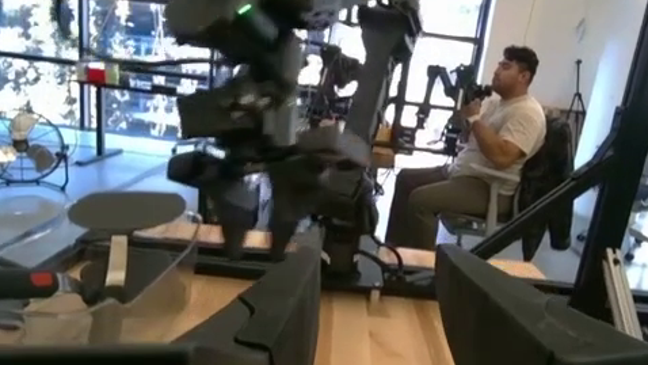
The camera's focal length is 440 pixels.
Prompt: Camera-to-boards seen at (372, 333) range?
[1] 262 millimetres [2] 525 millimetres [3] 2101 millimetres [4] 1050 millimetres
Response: 2

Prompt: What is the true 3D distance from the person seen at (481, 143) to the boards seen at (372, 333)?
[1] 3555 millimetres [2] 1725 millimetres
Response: 2

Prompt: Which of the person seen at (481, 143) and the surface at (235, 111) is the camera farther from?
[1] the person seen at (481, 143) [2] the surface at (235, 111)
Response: 1

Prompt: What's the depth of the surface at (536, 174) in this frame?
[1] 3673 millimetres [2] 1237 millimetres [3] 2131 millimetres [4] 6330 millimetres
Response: 3

